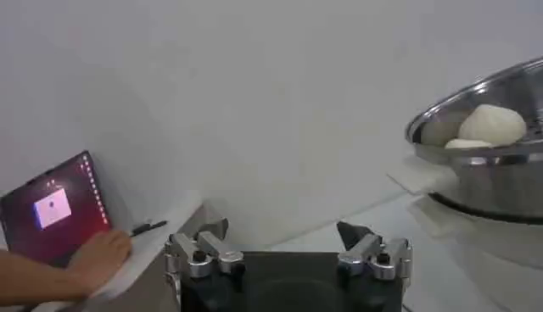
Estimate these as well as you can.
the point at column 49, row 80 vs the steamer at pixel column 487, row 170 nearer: the steamer at pixel column 487, row 170
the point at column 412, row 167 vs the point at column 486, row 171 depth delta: 78 mm
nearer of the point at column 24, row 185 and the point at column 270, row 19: the point at column 270, row 19
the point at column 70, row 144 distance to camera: 755 mm
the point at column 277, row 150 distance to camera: 679 mm
